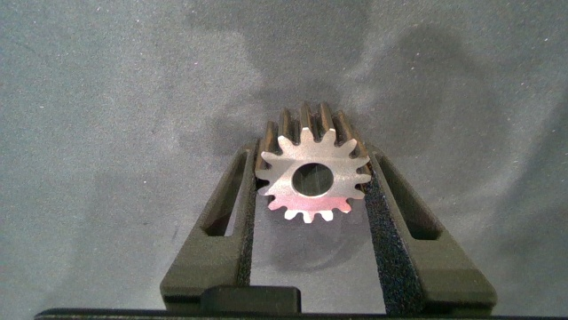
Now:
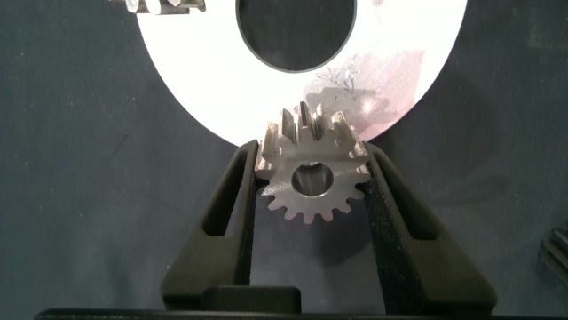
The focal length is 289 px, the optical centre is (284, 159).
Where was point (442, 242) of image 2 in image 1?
on the gripper
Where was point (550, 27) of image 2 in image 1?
out of view
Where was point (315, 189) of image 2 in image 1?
moved
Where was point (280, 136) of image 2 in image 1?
moved
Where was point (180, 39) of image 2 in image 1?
out of view
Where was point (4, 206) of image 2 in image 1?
out of view
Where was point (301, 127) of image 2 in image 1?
moved
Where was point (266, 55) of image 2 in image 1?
out of view
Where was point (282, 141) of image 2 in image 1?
moved
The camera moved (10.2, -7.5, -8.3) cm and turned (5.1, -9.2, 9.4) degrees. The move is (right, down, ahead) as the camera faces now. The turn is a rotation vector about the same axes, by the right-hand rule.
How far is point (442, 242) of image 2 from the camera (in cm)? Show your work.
Same point in image 1: it moves with the camera, so can't triangulate
Depth ≈ 7.6 cm
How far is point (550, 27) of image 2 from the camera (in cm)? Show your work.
Same point in image 1: out of view, so can't triangulate
Depth ≈ 12.9 cm
